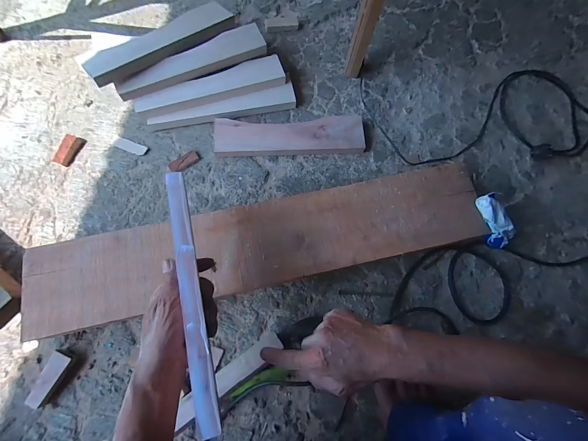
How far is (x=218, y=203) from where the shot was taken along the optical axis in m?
0.593

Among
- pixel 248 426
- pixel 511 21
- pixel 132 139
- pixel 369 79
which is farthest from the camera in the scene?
pixel 511 21

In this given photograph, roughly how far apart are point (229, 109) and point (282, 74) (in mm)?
140

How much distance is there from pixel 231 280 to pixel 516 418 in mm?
394

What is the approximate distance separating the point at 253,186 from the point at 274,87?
236 millimetres

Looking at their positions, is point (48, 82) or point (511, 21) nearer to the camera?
point (48, 82)

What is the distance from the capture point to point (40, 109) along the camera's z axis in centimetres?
63.5

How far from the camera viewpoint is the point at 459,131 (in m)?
0.666

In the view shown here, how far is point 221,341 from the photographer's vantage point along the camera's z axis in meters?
0.522

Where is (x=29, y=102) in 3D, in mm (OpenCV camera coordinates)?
(-596, -266, 636)

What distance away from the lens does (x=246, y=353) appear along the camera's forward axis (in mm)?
494

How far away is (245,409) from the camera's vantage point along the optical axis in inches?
19.73

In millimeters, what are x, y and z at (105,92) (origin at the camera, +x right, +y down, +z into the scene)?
(-435, -296, 653)

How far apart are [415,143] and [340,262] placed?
356 millimetres

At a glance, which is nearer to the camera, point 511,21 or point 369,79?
point 369,79

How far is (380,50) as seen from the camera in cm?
71.9

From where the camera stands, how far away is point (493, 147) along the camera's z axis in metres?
0.661

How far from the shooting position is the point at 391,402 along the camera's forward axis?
1.588 feet

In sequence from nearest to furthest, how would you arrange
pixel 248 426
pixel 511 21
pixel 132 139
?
pixel 248 426 < pixel 132 139 < pixel 511 21

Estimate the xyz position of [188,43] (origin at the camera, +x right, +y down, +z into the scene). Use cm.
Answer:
(-22.7, -38.2, 60.8)

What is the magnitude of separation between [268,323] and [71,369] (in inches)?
13.94

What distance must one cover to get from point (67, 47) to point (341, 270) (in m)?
0.829

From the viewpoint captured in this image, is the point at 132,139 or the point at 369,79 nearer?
the point at 132,139
